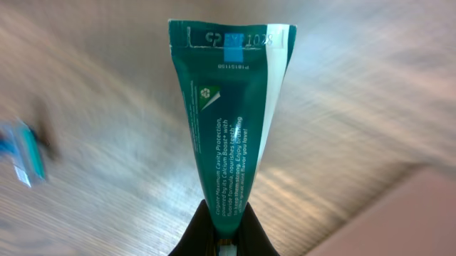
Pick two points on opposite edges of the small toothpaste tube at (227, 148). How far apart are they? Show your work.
Actual size ≈ 6.3 cm
Edges: (224, 238), (232, 26)
Apparent size = √((232 − 224)² + (238 − 26)²) = 212 px
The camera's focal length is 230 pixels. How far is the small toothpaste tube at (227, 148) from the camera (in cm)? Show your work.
Depth = focal length × actual size ÷ apparent size = 230 × 6.3 ÷ 212 = 6.8 cm
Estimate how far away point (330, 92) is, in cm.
15.9
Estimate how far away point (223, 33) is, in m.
0.065
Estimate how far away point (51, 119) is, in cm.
16.4
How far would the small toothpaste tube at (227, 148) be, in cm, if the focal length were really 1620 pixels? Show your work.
Depth = focal length × actual size ÷ apparent size = 1620 × 6.3 ÷ 212 = 48.1 cm
